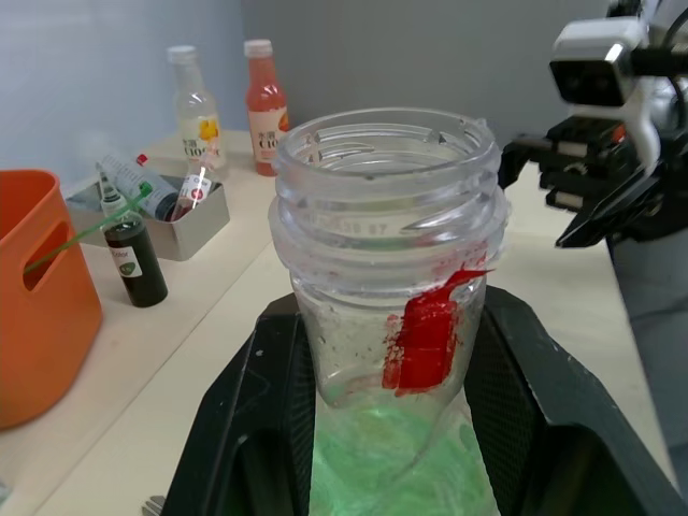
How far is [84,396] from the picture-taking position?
349 millimetres

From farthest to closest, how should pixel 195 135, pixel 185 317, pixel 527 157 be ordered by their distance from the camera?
pixel 195 135 → pixel 185 317 → pixel 527 157

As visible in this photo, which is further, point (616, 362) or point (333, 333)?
point (616, 362)

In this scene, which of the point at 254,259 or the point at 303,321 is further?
the point at 254,259

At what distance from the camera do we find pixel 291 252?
0.216ft

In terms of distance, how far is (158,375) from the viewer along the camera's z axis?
0.36 metres

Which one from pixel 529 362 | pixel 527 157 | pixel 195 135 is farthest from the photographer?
pixel 195 135

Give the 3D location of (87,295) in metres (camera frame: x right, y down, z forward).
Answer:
(-0.233, 0.035, 0.382)

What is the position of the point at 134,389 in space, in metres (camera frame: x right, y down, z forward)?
(-0.176, 0.112, 0.353)

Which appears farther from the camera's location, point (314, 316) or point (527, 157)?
point (527, 157)

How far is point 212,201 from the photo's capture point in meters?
0.53

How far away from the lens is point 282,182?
0.07m

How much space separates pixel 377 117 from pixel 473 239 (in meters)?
0.03

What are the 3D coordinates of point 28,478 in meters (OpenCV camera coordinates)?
(-0.221, 0.156, 0.294)

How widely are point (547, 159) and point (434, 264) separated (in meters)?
0.26

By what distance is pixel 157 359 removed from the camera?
1.247 ft

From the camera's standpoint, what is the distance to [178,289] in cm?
45.9

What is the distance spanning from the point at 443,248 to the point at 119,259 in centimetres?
40.9

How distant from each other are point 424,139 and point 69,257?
0.37m

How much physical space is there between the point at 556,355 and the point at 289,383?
40 mm

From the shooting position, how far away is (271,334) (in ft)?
0.24

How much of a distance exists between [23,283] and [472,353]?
0.33m

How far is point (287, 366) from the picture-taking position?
0.07m
